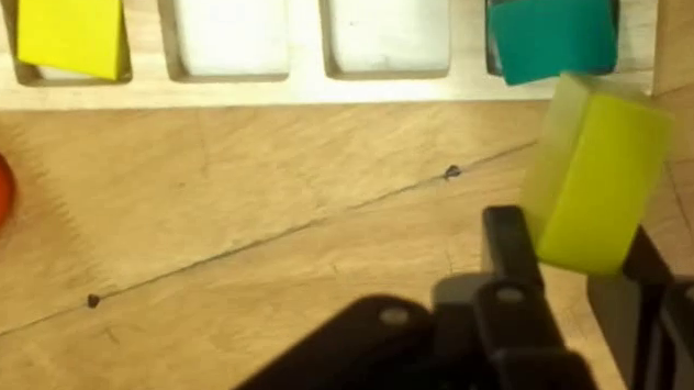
> what depth is point column 606, row 258 at
In m, please. Number only.
0.149
> In this image, which is closer: point column 88, row 242 or the wooden tray seen at column 303, row 21?
wooden tray seen at column 303, row 21
> Not the pixel distance, the real one: how far is the yellow block seen at column 605, row 181 from the teal-green block seen at column 552, row 26? In m, please. Number only.
0.081
> I'm trying to figure out if the yellow block seen at column 605, row 181 or the teal-green block seen at column 552, row 26 is closer to the camera. Which?
yellow block
> I want to know how far point column 193, row 196 is from the camera. In m, please. Number only.
0.290
> How far is point column 390, row 315 from where the picture was taken? In m, please. Number only.
0.119
> Which is farther out, point column 378, row 345 or point column 407, row 224?
point column 407, row 224
> I need to know: is point column 290, row 53 over 0.5 m from the camera?
no
